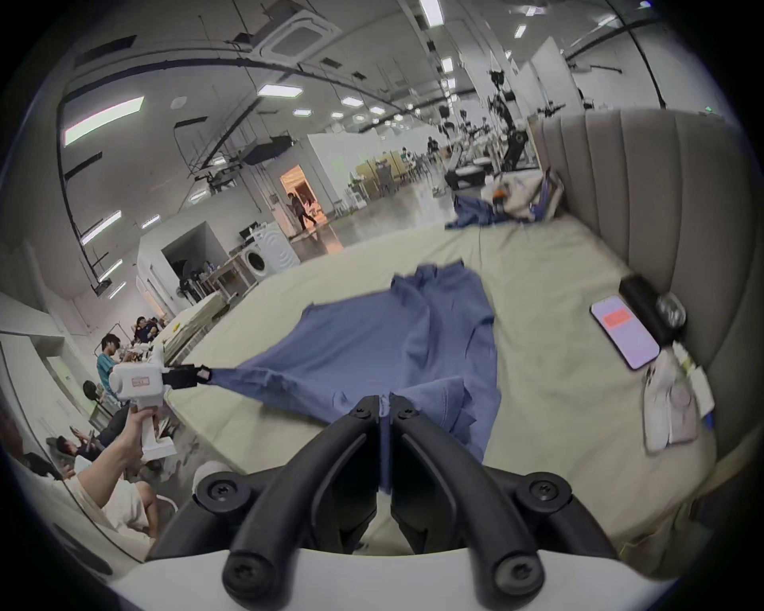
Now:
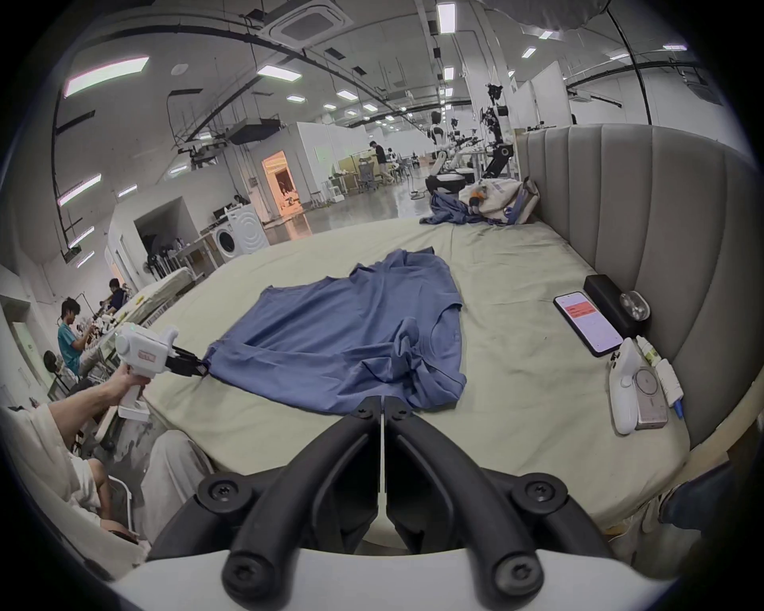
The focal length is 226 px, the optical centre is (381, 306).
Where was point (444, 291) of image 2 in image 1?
[476, 304]
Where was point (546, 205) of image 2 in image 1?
[572, 195]
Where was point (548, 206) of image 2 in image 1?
[573, 197]
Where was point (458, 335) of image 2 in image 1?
[493, 352]
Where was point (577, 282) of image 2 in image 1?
[612, 284]
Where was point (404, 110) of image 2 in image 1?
[411, 108]
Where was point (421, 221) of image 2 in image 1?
[447, 226]
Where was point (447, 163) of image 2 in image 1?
[464, 155]
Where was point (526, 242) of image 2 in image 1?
[556, 241]
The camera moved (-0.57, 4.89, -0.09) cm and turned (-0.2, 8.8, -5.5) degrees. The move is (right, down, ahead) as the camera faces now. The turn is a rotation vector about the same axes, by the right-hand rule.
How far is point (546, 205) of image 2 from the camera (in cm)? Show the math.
Match in image 1: (572, 195)
Lens distortion: too large to triangulate
Depth ≈ 59.7 cm
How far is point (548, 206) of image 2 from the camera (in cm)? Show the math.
Match in image 1: (573, 197)
Lens distortion: too large to triangulate
Depth ≈ 58.9 cm
